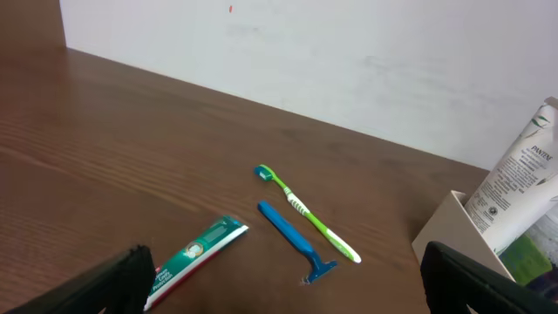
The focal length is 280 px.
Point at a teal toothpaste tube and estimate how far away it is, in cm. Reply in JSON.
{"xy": [227, 228], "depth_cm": 29.7}
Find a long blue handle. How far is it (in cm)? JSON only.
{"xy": [299, 242], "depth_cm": 29.8}
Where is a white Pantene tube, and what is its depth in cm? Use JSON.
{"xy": [514, 197], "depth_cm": 25.0}
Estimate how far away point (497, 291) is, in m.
0.063
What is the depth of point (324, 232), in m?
0.332
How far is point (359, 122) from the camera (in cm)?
60.6
